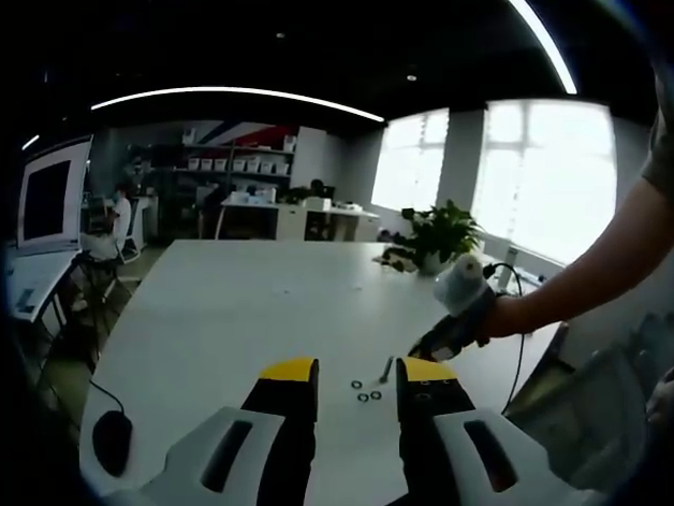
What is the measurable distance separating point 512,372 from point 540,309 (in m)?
0.294

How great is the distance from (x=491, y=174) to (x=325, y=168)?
4.147 m

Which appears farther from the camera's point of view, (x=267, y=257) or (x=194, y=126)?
(x=194, y=126)

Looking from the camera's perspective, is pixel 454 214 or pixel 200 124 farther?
pixel 200 124

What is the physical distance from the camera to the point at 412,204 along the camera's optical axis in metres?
3.608

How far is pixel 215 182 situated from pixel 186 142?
1.357 meters

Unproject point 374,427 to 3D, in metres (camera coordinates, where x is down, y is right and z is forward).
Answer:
(0.251, 0.049, 0.255)

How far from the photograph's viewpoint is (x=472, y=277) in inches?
8.98

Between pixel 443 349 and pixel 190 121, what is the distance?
6184 millimetres

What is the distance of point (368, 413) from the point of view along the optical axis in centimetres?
28.1

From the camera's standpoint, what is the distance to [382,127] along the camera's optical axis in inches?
169.15

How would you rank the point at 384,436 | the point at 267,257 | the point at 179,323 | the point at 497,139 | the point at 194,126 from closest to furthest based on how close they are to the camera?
the point at 384,436
the point at 179,323
the point at 267,257
the point at 497,139
the point at 194,126

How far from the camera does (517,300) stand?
0.225 meters

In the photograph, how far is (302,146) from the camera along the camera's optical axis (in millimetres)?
5206

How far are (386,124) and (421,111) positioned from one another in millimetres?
1060

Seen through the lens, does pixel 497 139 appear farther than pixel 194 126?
No

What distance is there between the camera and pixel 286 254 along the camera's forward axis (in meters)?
0.997

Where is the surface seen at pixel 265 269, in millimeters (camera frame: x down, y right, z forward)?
(57, -259, 791)

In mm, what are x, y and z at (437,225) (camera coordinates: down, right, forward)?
(-129, 450, 947)

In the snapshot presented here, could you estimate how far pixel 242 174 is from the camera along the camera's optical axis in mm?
4753

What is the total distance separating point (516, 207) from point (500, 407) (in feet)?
8.572

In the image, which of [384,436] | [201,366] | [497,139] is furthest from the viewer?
[497,139]

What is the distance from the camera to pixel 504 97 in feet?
5.793
